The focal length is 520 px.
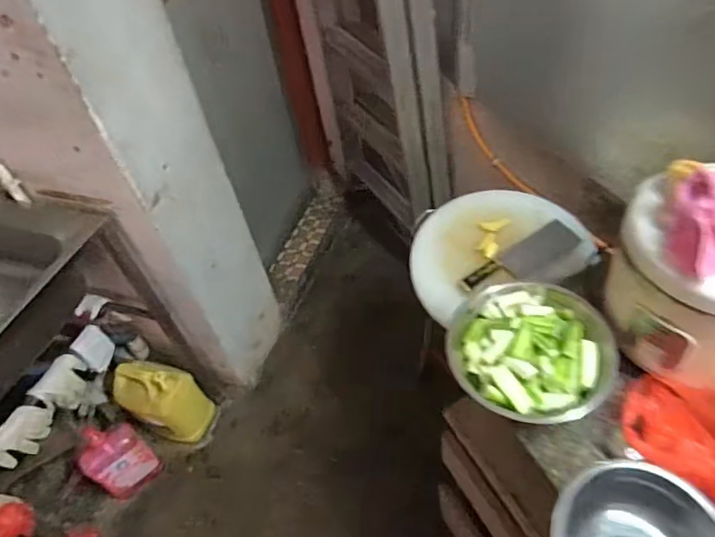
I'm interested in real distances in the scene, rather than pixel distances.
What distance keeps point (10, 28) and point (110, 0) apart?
0.164 metres

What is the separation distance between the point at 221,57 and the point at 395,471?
1.336 metres

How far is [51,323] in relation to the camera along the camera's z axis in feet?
3.860

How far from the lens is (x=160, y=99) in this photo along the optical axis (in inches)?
44.32

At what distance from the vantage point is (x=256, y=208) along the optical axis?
189.7cm

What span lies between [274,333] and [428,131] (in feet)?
2.929

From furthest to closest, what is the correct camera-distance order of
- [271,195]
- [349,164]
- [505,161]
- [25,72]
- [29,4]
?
[349,164]
[271,195]
[505,161]
[25,72]
[29,4]

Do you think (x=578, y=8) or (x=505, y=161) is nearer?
(x=578, y=8)

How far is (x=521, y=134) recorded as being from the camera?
1.281m

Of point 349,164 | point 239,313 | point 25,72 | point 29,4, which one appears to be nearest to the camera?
point 29,4

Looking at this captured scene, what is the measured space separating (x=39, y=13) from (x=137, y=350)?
107.8cm

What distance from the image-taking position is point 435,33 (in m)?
1.382

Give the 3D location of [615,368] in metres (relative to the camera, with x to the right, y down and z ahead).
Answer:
(0.371, 0.143, 0.705)

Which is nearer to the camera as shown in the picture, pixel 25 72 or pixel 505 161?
pixel 25 72

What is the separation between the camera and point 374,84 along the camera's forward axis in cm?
194.3

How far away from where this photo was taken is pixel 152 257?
1296mm

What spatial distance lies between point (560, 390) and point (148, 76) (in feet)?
3.176

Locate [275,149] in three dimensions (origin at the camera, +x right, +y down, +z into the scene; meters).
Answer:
(-0.285, -0.432, 1.904)

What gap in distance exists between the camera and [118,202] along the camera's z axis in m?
1.175

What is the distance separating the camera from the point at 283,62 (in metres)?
1.938

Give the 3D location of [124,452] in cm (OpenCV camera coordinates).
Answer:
(-62.2, 49.6, 152.4)

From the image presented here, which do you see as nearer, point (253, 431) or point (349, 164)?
point (253, 431)

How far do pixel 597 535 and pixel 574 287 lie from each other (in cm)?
47.2
